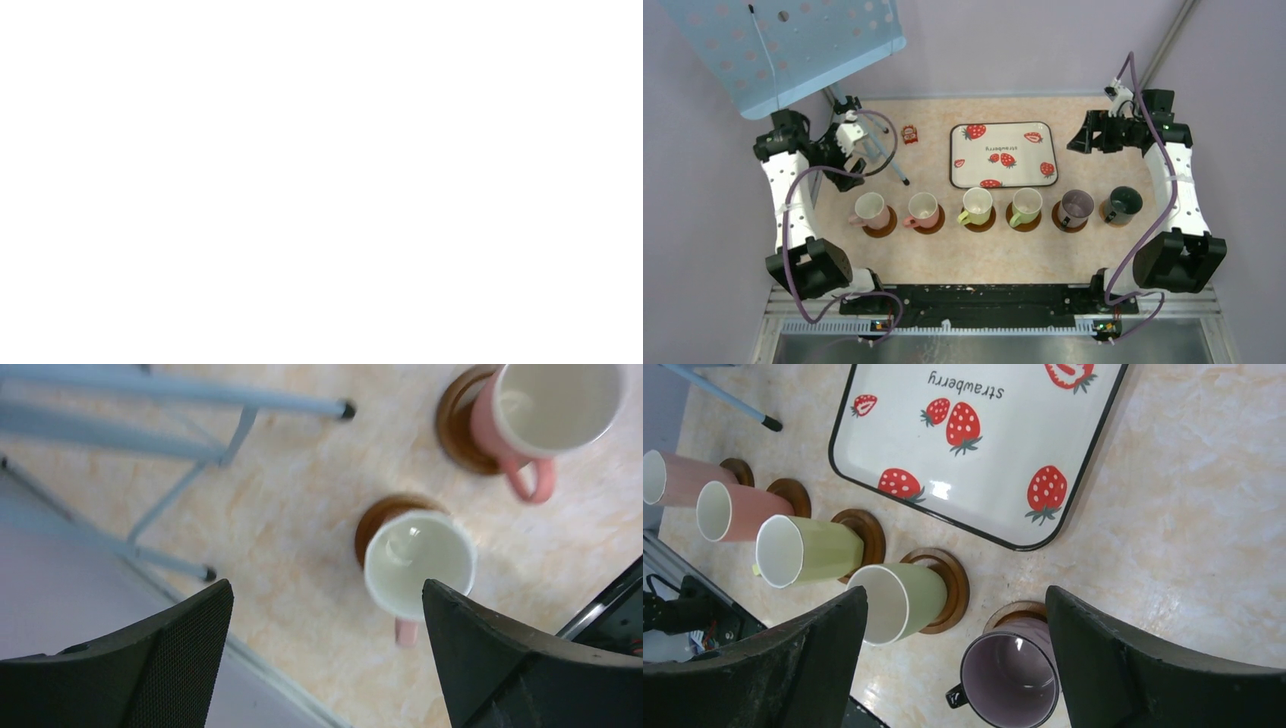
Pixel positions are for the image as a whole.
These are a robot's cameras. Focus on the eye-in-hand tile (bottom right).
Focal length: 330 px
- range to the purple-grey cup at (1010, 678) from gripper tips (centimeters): 26
